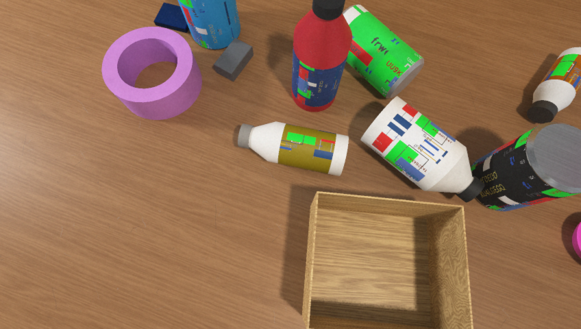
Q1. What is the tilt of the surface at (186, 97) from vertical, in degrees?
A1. 0°

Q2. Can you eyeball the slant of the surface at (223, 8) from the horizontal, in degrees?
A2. 90°

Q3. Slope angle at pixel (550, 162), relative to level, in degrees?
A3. 0°

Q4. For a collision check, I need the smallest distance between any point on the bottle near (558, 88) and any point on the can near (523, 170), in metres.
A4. 0.072 meters

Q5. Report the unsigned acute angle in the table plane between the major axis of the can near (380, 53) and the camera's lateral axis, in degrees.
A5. 49°

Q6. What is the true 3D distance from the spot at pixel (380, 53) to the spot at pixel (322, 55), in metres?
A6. 0.111 meters

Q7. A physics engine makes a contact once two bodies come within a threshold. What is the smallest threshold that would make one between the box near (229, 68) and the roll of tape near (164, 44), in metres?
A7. 0.022 meters

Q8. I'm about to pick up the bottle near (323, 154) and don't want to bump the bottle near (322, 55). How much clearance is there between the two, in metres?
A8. 0.039 meters

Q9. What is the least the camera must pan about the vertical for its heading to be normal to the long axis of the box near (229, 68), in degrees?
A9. 59°

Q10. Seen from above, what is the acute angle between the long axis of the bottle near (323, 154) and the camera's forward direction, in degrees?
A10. 81°

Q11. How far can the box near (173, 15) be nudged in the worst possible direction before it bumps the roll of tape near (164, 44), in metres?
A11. 0.035 meters

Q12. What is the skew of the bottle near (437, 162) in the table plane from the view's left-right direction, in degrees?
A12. 42°

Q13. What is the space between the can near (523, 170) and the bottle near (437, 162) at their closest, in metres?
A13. 0.005 meters

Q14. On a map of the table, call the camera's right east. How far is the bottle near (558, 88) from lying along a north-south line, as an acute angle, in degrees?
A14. 38°

